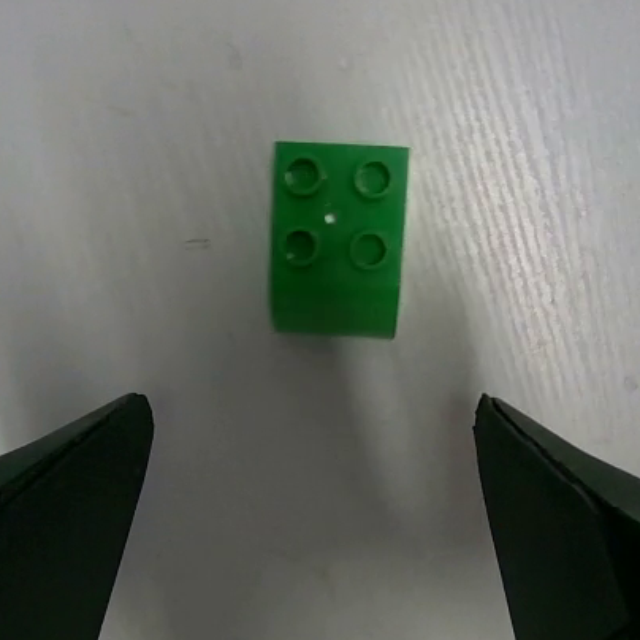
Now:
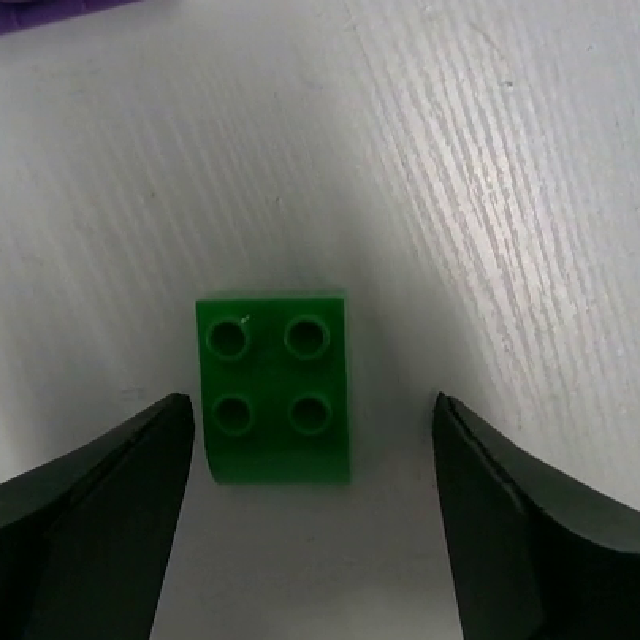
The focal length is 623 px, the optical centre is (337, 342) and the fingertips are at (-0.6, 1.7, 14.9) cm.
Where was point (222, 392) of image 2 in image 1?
[292, 224]
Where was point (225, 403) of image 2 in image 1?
[294, 234]
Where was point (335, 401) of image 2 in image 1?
[392, 241]
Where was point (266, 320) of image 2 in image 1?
[339, 161]
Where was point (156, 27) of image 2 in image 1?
out of view
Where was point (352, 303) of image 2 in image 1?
[414, 164]
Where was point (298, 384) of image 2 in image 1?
[362, 221]
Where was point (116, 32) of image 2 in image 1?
out of view
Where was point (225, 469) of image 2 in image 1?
[286, 302]
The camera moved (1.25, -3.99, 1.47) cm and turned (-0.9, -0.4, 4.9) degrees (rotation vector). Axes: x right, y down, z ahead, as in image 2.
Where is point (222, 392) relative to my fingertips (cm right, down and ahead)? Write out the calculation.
Match in image 1: (292, 224)
Lens distortion: small
Without the rotation = (292, 224) rotated by (0.9, 0.4, -4.9) degrees = (286, 218)
Disparity in y = 218 - 392 = -174 px
Pixels from centre = 218 - 342 = -124 px
Depth = (focal length × move down - pixels from centre × move ahead) / disparity = (623 × (-3.99) - (-124) × 1.47) / (-174) = (-2485.77 - (-182.28)) / (-174) = -2303.49 / (-174) = 13.2 cm
Right of the camera = (x - centre x) × depth / focal length = (222 - 337) × 13.2 / 623 = -2.4 cm
Down from the camera = (y - centre y) × depth / focal length = (392 - 342) × 13.2 / 623 = 1.1 cm
From the fingertips = (right, down, depth) - fingertips = (-2.4, 1.1, 13.2) - (-0.6, 1.7, 14.9) = (-1.8, -0.6, -1.7) cm
Between the fingers? maybe
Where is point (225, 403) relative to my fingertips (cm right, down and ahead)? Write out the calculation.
Match in image 1: (294, 234)
Lens distortion: small
Without the rotation = (294, 234) rotated by (0.9, 0.4, -4.9) degrees = (289, 228)
Disparity in y = 228 - 403 = -175 px
Pixels from centre = 228 - 342 = -114 px
Depth = (focal length × move down - pixels from centre × move ahead) / disparity = (623 × (-3.99) - (-114) × 1.47) / (-175) = (-2485.77 - (-167.58)) / (-175) = -2318.19 / (-175) = 13.2 cm
Right of the camera = (x - centre x) × depth / focal length = (225 - 337) × 13.2 / 623 = -2.4 cm
Down from the camera = (y - centre y) × depth / focal length = (403 - 342) × 13.2 / 623 = 1.3 cm
From the fingertips = (right, down, depth) - fingertips = (-2.4, 1.3, 13.2) - (-0.6, 1.7, 14.9) = (-1.8, -0.4, -1.7) cm
Between the fingers? maybe
